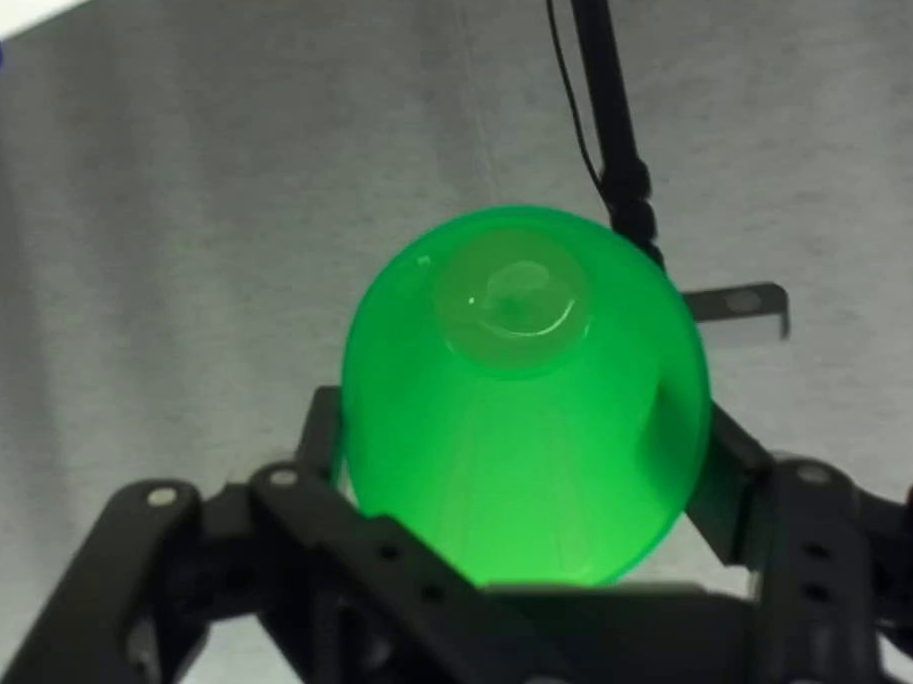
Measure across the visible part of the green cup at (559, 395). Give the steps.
Real size ~ 7.2 cm
Opposite edges: (342, 395), (709, 395)
Apparent size = 709 - 342 = 367 px
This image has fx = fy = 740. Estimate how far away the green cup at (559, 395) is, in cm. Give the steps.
Depth = focal length * real size / apparent size = 740 * 7.2 / 367 = 14.5 cm
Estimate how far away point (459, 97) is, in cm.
89.3
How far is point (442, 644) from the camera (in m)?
0.076
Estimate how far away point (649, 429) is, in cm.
14.7
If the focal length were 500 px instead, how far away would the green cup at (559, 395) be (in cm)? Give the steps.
Depth = focal length * real size / apparent size = 500 * 7.2 / 367 = 9.8 cm
